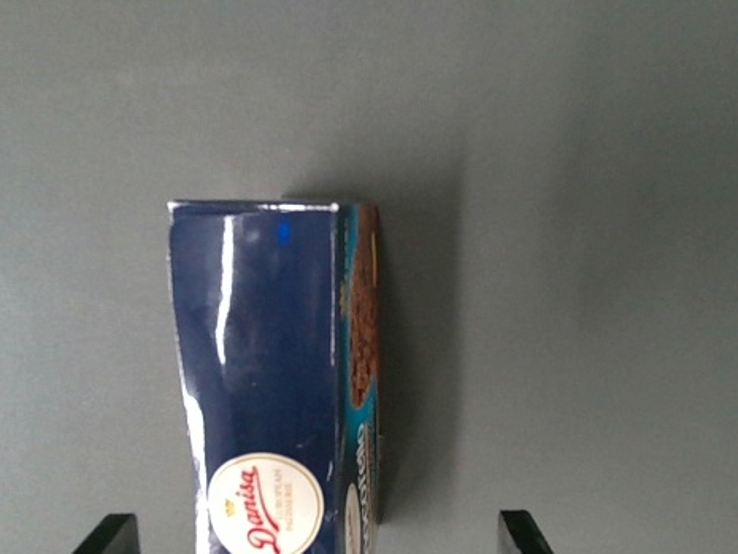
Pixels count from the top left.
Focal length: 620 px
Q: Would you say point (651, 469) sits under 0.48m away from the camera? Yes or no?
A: Yes
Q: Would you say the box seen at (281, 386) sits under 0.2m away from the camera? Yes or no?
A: Yes
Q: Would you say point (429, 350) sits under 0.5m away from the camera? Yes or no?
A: Yes
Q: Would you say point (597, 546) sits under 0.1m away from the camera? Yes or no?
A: No
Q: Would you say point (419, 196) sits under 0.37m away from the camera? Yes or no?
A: Yes
